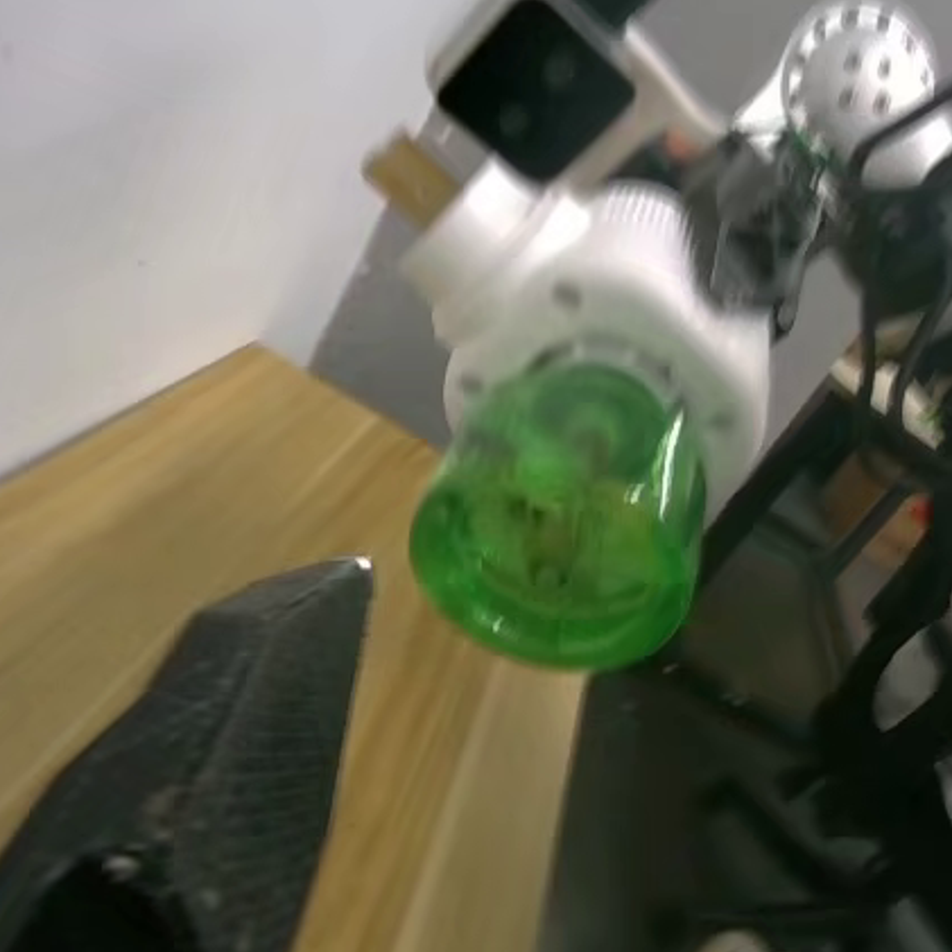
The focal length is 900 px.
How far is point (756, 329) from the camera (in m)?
0.197
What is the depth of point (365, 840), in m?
0.351
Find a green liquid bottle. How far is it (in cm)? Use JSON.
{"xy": [559, 516], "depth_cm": 16.0}
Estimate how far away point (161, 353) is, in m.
0.443
